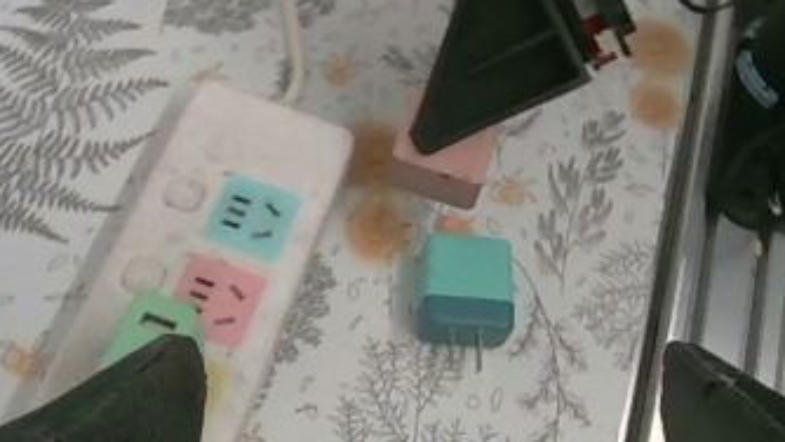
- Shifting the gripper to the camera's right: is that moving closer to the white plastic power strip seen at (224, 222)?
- No
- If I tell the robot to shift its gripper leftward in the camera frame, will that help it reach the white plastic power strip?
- Yes
